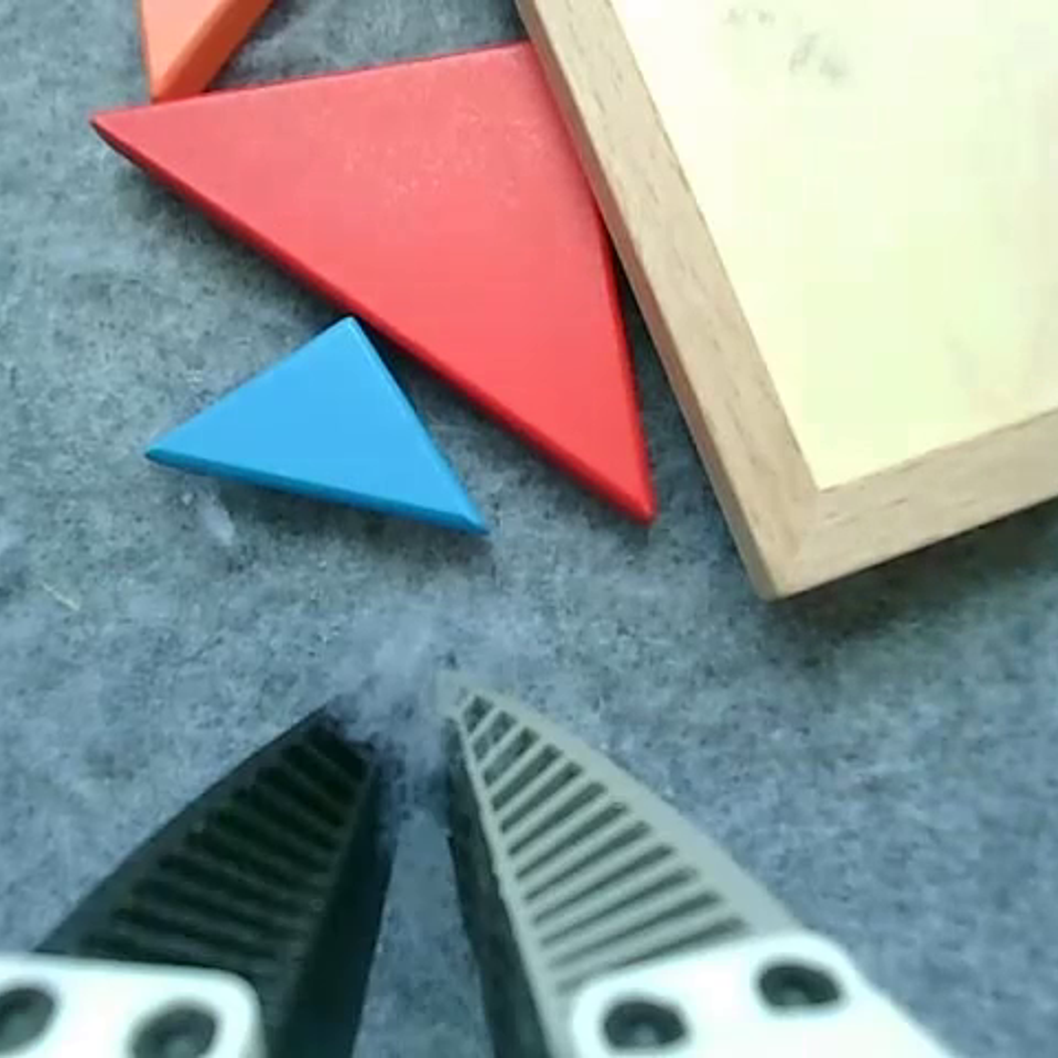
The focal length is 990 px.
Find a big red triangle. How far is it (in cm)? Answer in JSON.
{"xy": [444, 221], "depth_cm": 13.3}
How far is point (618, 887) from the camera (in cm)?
8.9
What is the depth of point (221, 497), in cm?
14.2
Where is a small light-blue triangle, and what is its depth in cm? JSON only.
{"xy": [320, 430], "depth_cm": 13.2}
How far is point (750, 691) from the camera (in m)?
0.132
